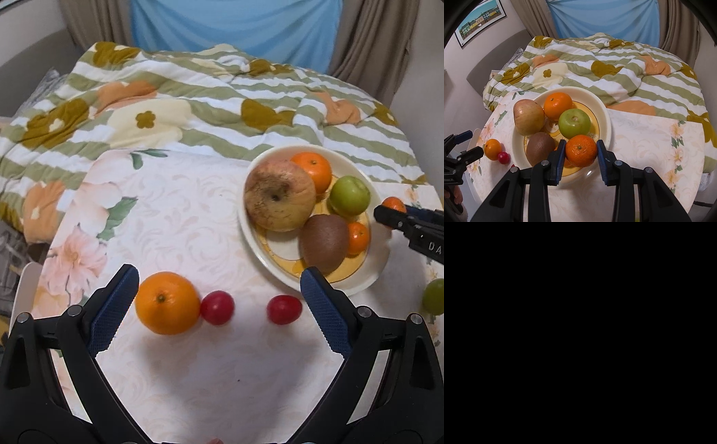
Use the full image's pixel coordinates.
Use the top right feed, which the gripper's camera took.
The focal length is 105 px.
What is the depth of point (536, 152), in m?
0.14
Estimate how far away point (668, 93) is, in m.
0.39
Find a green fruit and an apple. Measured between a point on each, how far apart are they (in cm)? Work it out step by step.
Green fruit: pixel (574, 123), depth ≈ 14.8 cm
Apple: pixel (528, 117), depth ≈ 15.8 cm
Gap in the image plane ≈ 7.7 cm
Depth gap = 15.8 - 14.8 = 1.0 cm
Straight-line distance = √(gap in the image plane² + depth gap²) = √(7.7² + 1.0²) = 7.8 cm
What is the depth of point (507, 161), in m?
0.18
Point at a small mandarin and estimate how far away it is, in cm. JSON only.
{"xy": [581, 150], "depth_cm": 9.6}
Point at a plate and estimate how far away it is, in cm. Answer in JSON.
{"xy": [603, 109], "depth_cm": 17.0}
